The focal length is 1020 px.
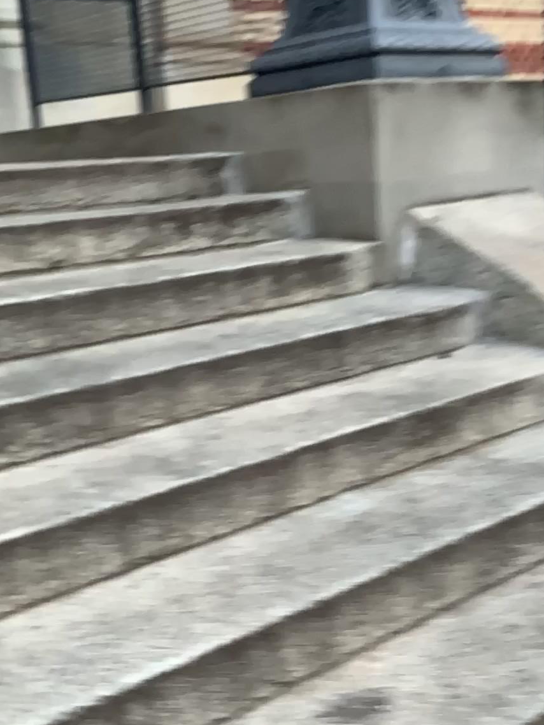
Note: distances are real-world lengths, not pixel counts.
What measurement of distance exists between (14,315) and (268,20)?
1962 mm

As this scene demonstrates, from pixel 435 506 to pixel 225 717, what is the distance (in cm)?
68

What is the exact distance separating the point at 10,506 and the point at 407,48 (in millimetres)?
2056

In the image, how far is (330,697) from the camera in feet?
5.34

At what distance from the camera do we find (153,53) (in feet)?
14.4

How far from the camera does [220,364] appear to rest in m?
2.45

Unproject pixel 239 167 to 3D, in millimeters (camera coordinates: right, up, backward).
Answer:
(-104, 634, -3337)

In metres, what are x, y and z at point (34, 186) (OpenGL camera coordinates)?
(-0.67, 0.50, -2.94)

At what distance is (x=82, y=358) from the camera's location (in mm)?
2213

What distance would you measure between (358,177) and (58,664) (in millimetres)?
1872

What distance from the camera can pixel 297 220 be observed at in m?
3.14

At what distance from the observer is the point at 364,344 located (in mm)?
2606

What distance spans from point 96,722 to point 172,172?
2.04 meters

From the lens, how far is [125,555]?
71.4 inches

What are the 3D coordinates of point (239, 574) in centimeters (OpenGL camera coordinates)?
(-6, -37, -180)

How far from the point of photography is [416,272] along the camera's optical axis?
2973 mm

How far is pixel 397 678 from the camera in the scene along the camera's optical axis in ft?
5.50

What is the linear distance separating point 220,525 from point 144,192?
1433 millimetres
